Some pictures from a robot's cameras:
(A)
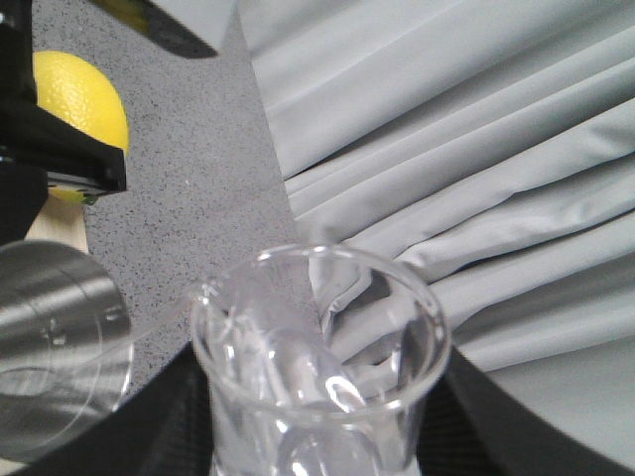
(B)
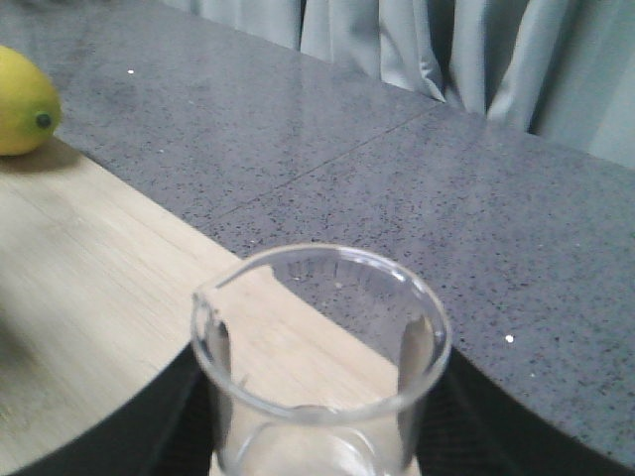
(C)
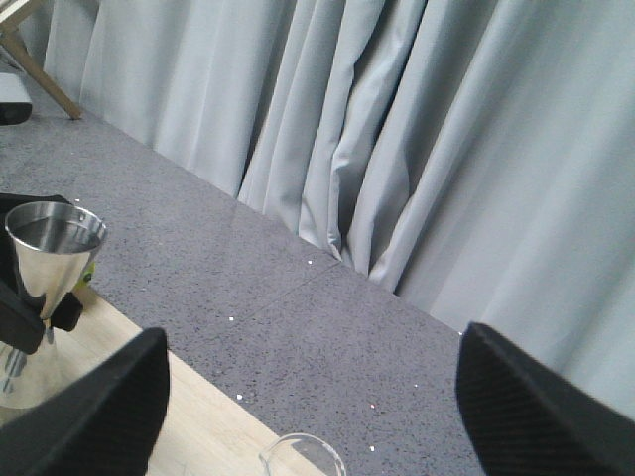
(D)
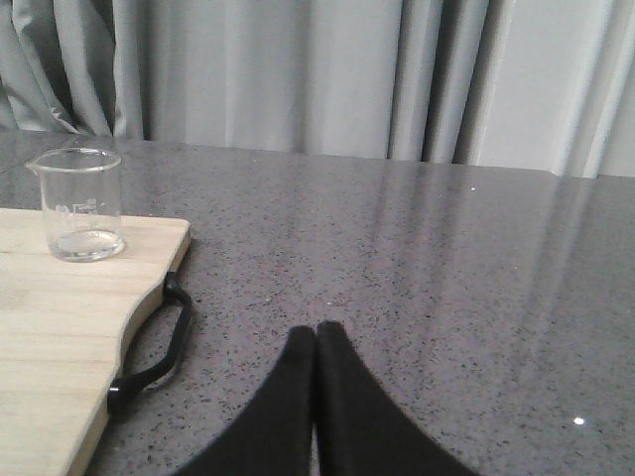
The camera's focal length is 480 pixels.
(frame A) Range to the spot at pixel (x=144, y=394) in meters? Around 0.083 meters.
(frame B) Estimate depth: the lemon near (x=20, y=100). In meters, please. Looks like 0.271 meters.
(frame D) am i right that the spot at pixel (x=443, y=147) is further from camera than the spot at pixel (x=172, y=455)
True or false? true
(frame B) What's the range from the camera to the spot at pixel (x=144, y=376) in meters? Around 0.186 meters.
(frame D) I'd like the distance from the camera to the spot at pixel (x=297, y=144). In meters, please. Looks like 0.710 meters.
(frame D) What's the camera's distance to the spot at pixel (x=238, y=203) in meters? The depth is 0.487 meters.
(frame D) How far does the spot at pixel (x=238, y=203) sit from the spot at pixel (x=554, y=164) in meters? It comes to 0.489 meters.
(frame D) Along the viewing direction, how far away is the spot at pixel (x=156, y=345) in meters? Maybe 0.266 meters.
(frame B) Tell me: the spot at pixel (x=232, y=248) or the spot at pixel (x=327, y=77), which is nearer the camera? The spot at pixel (x=232, y=248) is nearer the lens.
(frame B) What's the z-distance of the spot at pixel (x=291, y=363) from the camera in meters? It's about 0.141 meters away.
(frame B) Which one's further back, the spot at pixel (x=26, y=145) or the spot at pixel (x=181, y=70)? Farther: the spot at pixel (x=181, y=70)
